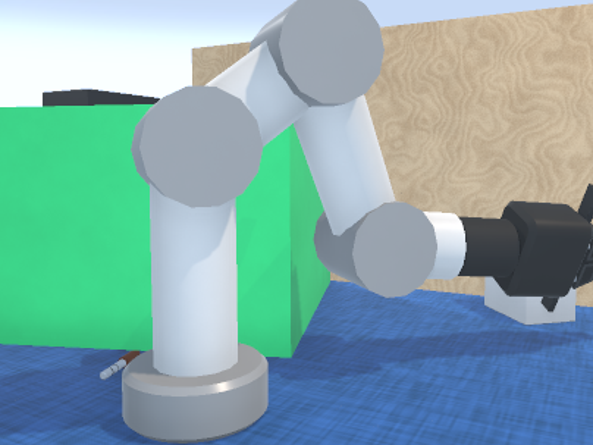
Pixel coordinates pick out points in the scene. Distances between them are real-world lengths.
Query: For the log: distance between the point at (x=66, y=97) and the point at (x=523, y=316)? Tell me briefly.
Result: approx 195.9 cm
Query: Order the point at (x=322, y=323) and the point at (x=66, y=97) by distance to the camera: which is closest? Answer in a sentence.
Result: The point at (x=322, y=323) is nearer.
Query: Okay, the point at (x=463, y=118) versus the point at (x=391, y=291): which one's closer to the camera? Answer in a sentence.
Result: The point at (x=391, y=291) is nearer.
Query: What is the distance between the camera and the point at (x=498, y=406)? Answer in a sentence.
Result: It's about 40.0 cm away.
